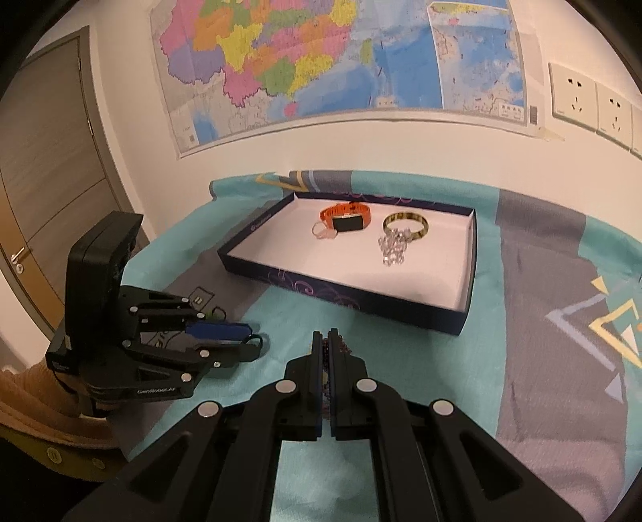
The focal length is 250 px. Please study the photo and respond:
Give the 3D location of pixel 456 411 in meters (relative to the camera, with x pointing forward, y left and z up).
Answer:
(0.062, -0.042, -0.043)

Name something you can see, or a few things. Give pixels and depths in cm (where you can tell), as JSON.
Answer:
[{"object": "gold bangle", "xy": [406, 225]}, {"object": "dark box tray", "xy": [352, 298], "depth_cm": 22.2}, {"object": "clear bead strand", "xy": [392, 244]}, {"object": "orange smartwatch", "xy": [346, 217], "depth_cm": 32.2}]

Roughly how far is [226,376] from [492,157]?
44.3 cm

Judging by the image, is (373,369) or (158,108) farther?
(158,108)

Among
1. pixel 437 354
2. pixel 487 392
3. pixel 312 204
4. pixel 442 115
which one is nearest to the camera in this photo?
pixel 487 392

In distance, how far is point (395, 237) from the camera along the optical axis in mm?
282

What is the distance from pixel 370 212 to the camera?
35.5 centimetres

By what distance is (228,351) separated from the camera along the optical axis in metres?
0.178

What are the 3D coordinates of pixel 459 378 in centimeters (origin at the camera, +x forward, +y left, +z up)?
(15.6, -10.5, -7.7)

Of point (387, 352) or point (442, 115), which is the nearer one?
point (387, 352)

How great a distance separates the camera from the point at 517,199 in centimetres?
27.3

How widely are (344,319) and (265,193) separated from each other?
0.413m

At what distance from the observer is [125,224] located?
0.112 meters

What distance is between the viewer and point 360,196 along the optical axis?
1.168 feet

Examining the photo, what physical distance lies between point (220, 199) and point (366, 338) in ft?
1.898

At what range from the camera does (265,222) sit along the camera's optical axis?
37.0 centimetres

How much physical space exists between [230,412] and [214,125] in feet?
2.185

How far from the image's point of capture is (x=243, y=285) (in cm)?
29.3
